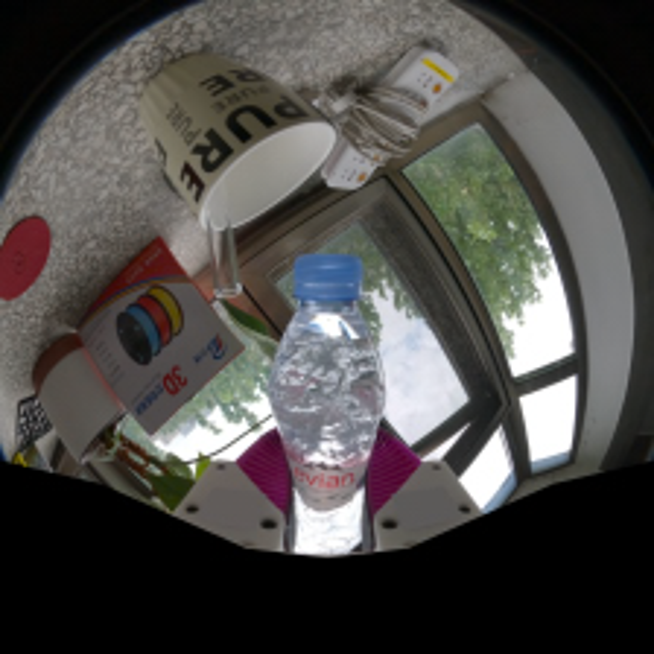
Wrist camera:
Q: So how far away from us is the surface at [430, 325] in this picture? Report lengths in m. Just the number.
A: 0.832
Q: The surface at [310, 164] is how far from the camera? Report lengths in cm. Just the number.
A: 14.2
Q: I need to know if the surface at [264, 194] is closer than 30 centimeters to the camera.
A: yes
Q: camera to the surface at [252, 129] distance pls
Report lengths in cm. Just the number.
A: 7.7
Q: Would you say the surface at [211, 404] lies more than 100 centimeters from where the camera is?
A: no
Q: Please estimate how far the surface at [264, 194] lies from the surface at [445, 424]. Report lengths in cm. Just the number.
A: 99.1
